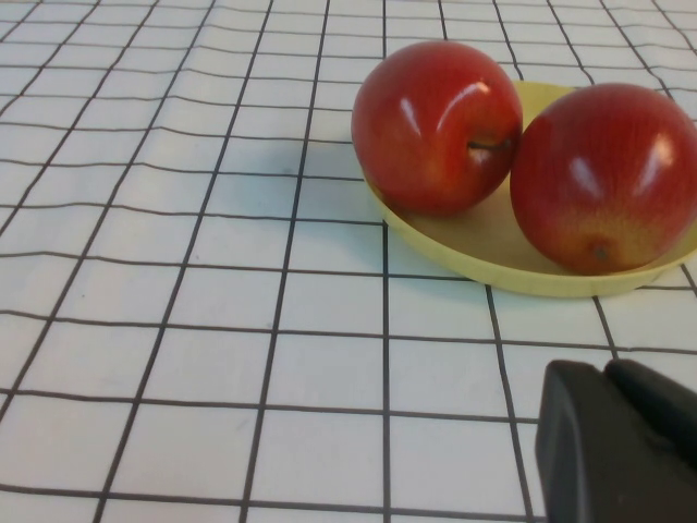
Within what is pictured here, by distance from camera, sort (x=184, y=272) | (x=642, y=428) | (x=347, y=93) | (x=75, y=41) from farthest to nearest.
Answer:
(x=75, y=41), (x=347, y=93), (x=184, y=272), (x=642, y=428)

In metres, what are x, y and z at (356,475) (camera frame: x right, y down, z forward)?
(0.004, 0.074, 0.239)

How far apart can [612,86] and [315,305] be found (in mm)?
161

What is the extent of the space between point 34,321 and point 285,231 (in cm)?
12.6

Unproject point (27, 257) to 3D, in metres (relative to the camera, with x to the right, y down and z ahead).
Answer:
(-0.156, -0.006, 0.328)

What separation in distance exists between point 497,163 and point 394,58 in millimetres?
69

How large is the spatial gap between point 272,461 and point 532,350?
12.0 centimetres

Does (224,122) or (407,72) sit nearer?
(407,72)

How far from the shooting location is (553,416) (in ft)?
0.322

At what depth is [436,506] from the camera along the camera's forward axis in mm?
230

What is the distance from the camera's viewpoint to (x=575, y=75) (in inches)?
19.01

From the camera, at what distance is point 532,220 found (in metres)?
0.298

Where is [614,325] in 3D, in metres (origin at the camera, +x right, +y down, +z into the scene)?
(0.120, 0.024, 0.295)

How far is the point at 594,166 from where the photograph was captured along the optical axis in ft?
0.885

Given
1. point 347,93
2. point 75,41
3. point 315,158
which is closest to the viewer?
point 315,158

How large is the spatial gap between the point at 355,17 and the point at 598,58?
0.198 metres

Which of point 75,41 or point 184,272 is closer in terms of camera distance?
point 184,272

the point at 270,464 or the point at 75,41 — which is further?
the point at 75,41

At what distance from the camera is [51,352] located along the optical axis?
28.2cm

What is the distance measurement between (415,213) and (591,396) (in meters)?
0.245

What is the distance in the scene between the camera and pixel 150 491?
23.4 cm

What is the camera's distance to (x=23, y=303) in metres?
0.304

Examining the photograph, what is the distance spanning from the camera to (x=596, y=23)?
55.7 cm
